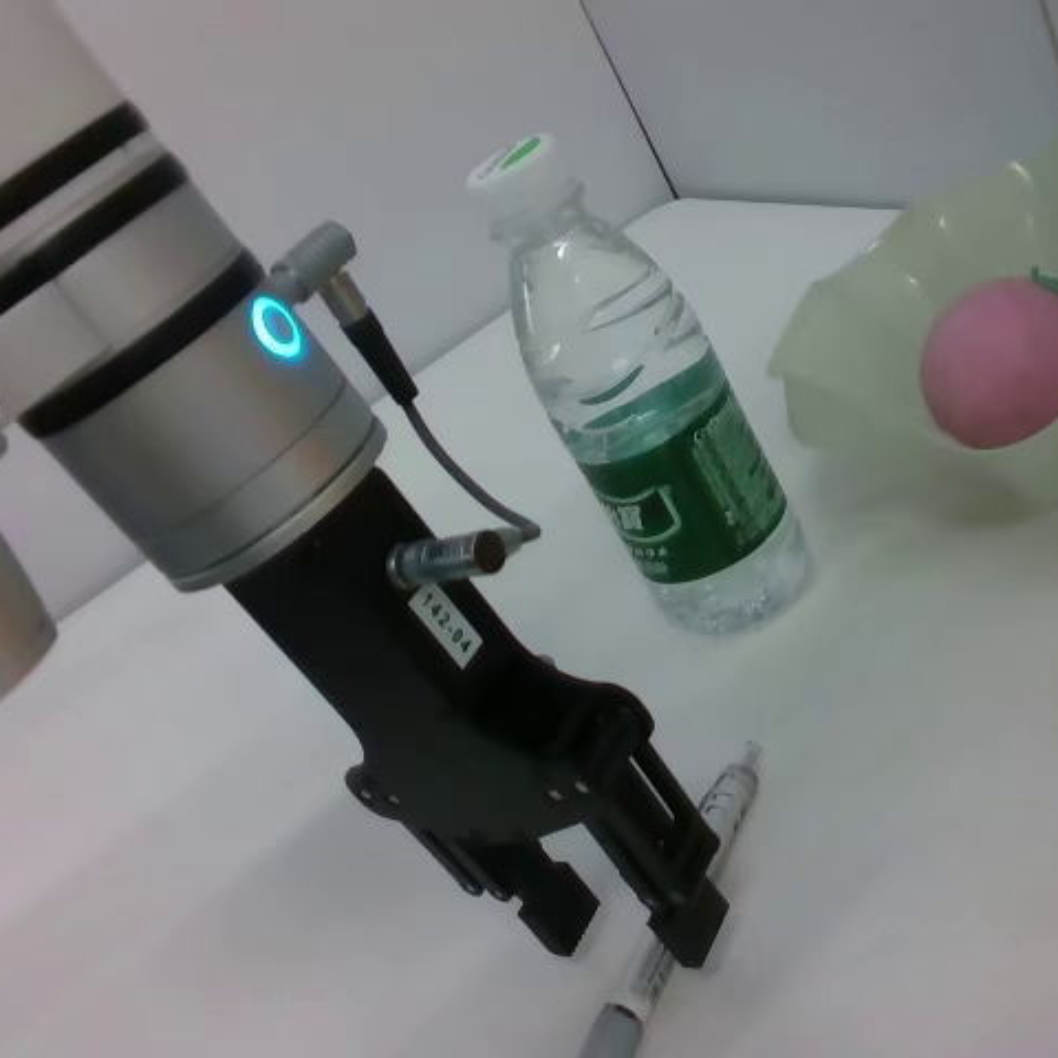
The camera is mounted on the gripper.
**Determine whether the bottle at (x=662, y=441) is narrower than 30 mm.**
no

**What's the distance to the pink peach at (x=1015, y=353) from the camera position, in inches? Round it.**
17 in

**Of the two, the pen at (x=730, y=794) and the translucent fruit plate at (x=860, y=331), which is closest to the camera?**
the pen

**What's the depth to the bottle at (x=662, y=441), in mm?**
433 mm

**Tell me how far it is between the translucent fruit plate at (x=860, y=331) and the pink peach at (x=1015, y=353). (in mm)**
101 mm

